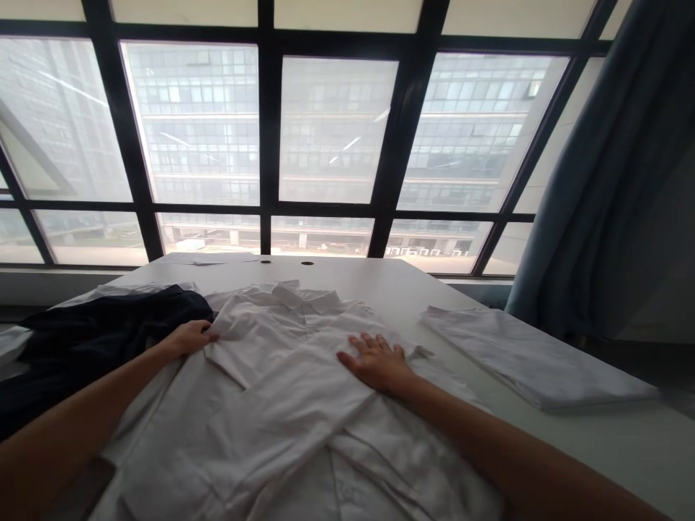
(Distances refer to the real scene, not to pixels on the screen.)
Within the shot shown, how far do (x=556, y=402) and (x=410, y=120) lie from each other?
5.881 ft

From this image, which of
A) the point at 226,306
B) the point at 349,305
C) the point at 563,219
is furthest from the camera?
the point at 563,219

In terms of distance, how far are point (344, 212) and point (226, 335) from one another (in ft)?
4.608

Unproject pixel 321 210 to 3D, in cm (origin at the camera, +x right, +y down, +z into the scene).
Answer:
(-19.4, -45.8, 161.3)

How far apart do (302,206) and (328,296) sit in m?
1.096

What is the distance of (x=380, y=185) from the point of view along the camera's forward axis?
5.370 feet

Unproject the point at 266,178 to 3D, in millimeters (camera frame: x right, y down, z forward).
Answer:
(-513, -695, 1396)

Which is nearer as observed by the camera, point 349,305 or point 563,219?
point 349,305

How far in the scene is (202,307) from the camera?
19.57 inches

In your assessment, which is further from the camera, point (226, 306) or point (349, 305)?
point (349, 305)

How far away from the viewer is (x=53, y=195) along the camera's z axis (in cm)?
128.8

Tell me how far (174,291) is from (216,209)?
3.856 feet

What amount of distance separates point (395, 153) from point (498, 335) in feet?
4.810

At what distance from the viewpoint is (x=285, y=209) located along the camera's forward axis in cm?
151.7

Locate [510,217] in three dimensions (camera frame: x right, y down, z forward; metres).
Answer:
(1.129, -0.408, 2.046)

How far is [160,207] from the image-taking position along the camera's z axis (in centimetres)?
126.2

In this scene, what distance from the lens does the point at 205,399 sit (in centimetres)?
29.6

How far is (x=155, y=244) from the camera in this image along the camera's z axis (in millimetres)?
1438

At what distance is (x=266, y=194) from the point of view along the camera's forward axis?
1435mm

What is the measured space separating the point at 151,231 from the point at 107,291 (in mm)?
1160

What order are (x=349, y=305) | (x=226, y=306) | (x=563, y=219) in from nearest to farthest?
(x=226, y=306), (x=349, y=305), (x=563, y=219)

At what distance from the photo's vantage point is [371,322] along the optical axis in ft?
1.974
